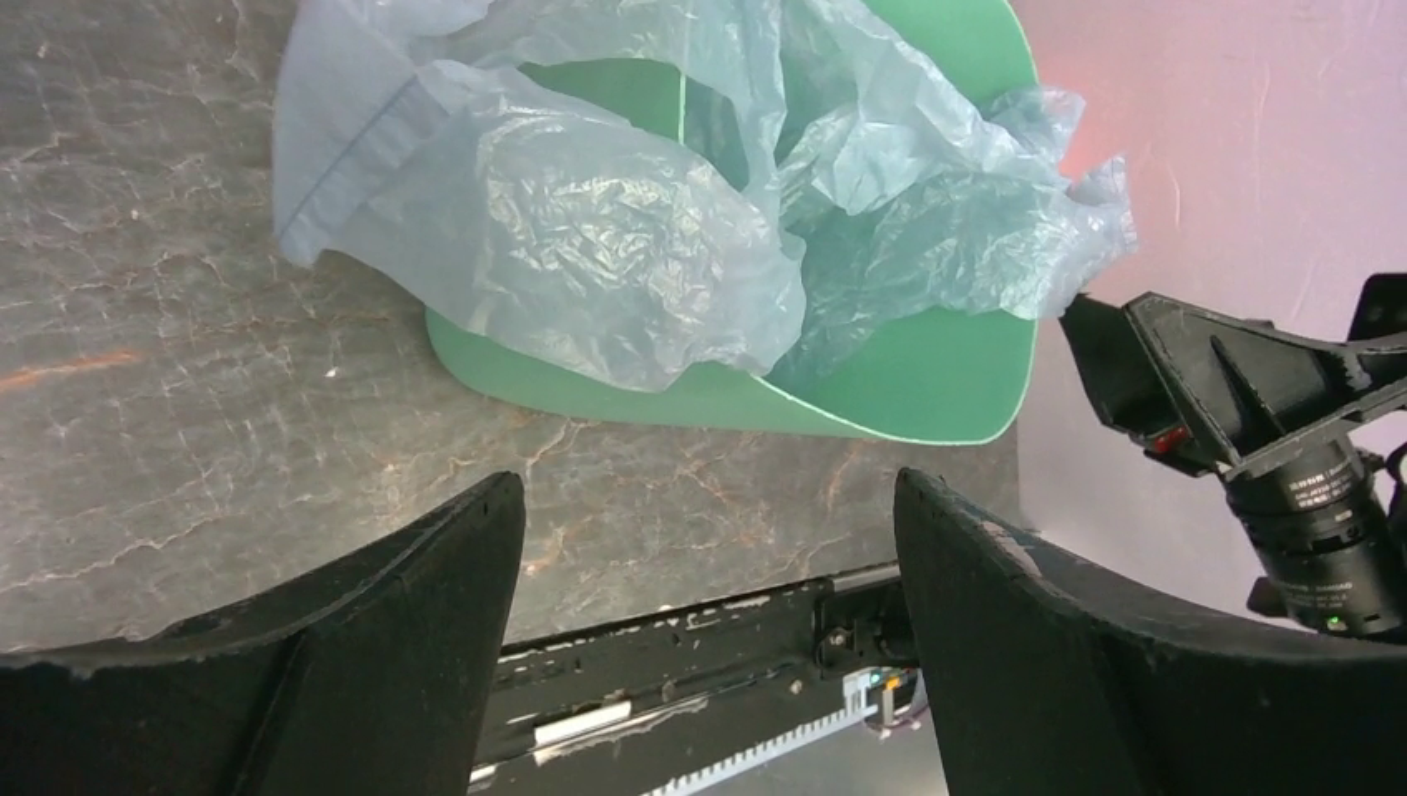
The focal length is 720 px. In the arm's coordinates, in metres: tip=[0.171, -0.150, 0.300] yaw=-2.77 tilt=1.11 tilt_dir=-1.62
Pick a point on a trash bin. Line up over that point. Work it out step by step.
Trash bin: at (925, 388)
Spot straight below the gripper: (347, 468)
Error right in the picture ~ 0.201 m
Error up in the picture ~ 0.037 m
Picture right, in the arm's axes = (cos(yaw), sin(yaw)) = (cos(-2.77), sin(-2.77)) = (-0.932, -0.363)
Picture up, in the arm's axes = (-sin(yaw), cos(yaw)) = (0.363, -0.932)
Move = error right * picture right + error up * picture up = 0.201 * (-0.932, -0.363) + 0.037 * (0.363, -0.932) = (-0.174, -0.107) m
Goal = tip + move = (0.171, -0.150) + (-0.174, -0.107) = (-0.003, -0.257) m
Distance to move = sqrt((-0.174)**2 + (-0.107)**2) = 0.204 m
Lined up to begin with (within 0.02 m)? 0.204 >= 0.02, so no
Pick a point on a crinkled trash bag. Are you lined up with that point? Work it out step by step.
Crinkled trash bag: at (598, 241)
Spot straight below the gripper: (347, 468)
Error right in the picture ~ -0.022 m (as if seen from straight overhead; perspective puts the point's pixel right of the landing spot)
Error up in the picture ~ 0.050 m
Picture right, in the arm's axes = (cos(yaw), sin(yaw)) = (cos(-2.77), sin(-2.77)) = (-0.932, -0.363)
Picture up, in the arm's axes = (-sin(yaw), cos(yaw)) = (0.363, -0.932)
Move = error right * picture right + error up * picture up = -0.022 * (-0.932, -0.363) + 0.050 * (0.363, -0.932) = (0.039, -0.039) m
Goal = tip + move = (0.171, -0.150) + (0.039, -0.039) = (0.210, -0.189) m
Distance to move = sqrt(0.039**2 + (-0.039)**2) = 0.055 m
Lined up (within 0.02 m)? 0.055 >= 0.02, so no
